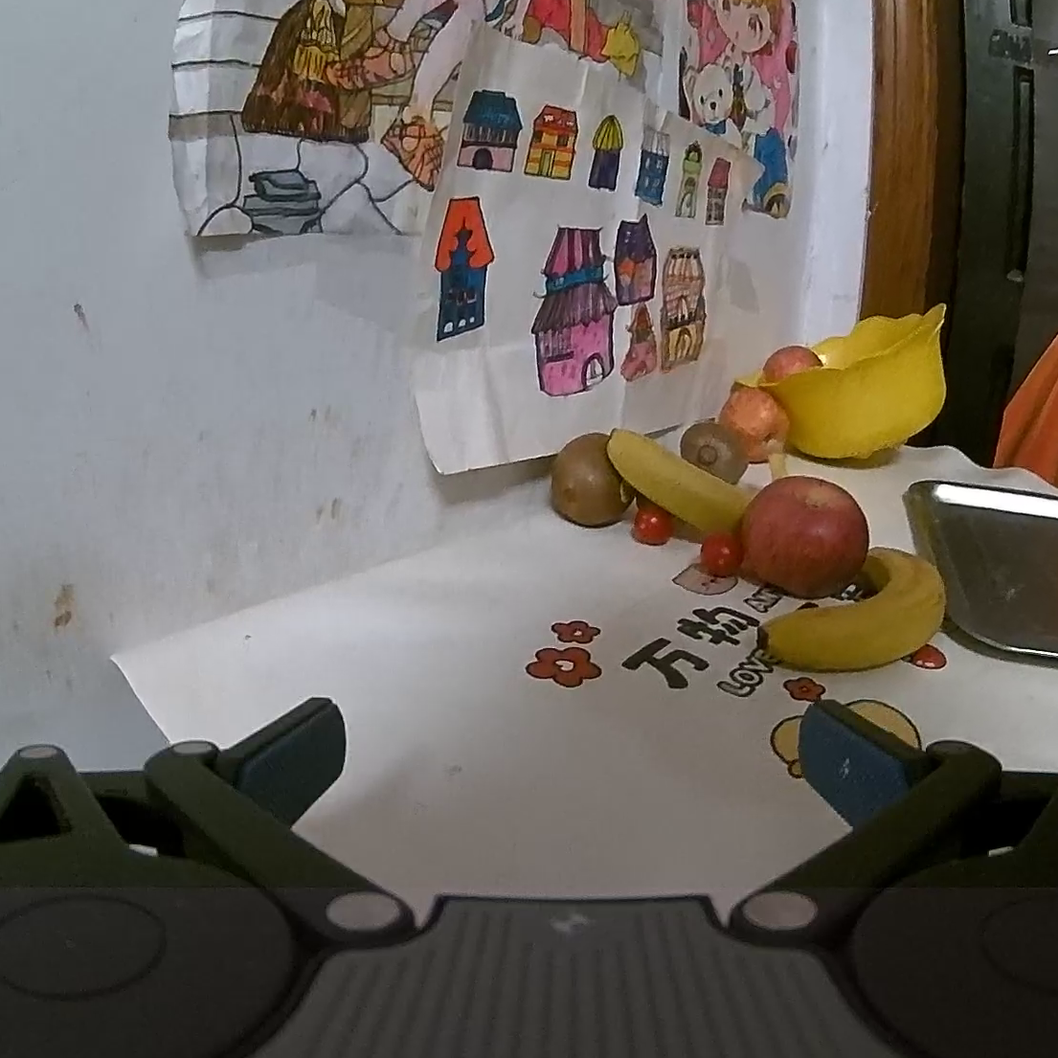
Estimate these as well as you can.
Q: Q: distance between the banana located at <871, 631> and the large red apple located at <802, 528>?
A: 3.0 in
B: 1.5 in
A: A
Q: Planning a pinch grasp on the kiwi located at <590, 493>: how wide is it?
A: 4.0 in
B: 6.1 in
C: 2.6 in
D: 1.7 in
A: D
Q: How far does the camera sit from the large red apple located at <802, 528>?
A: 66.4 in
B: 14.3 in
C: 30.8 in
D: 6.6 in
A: B
